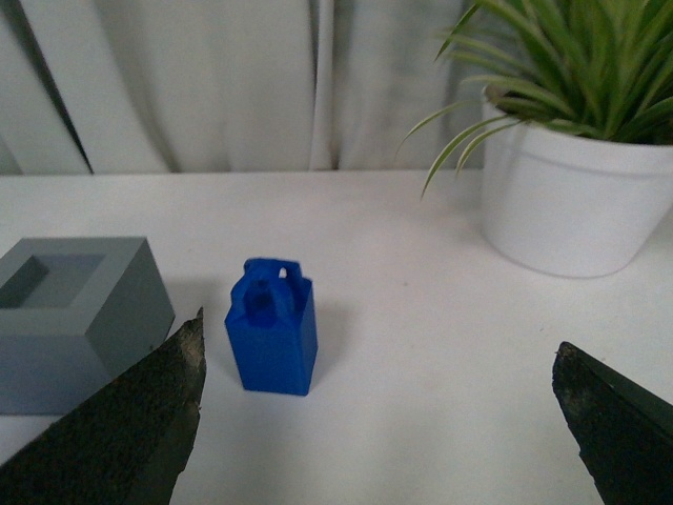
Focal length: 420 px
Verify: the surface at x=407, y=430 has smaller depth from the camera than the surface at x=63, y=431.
no

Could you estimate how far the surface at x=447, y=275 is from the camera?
The camera sees the surface at x=447, y=275 at a depth of 37.4 cm.

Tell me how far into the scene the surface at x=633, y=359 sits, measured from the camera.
Looking through the camera, the surface at x=633, y=359 is about 29.6 cm away.

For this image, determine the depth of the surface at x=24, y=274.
The distance from the camera to the surface at x=24, y=274 is 26.3 cm.

